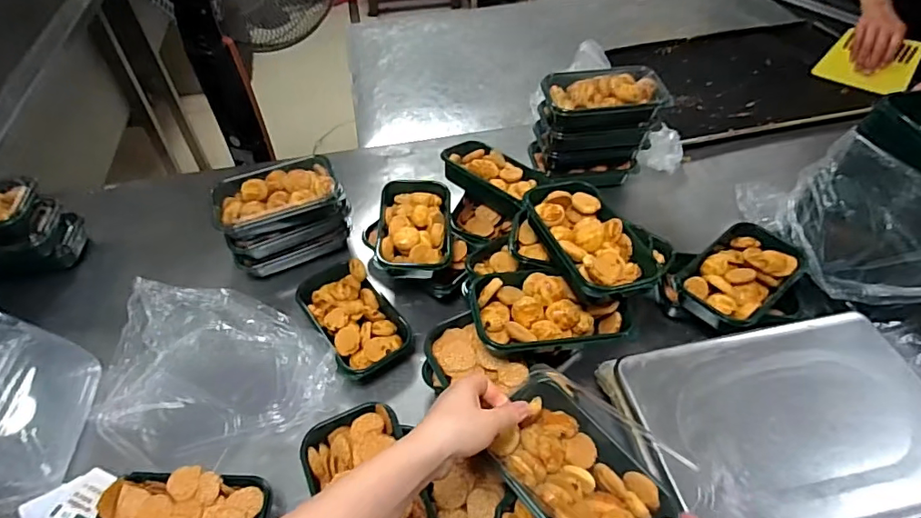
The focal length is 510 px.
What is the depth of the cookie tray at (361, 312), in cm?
75.7
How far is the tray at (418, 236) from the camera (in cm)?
80.5
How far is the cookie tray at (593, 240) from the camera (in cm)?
65.5
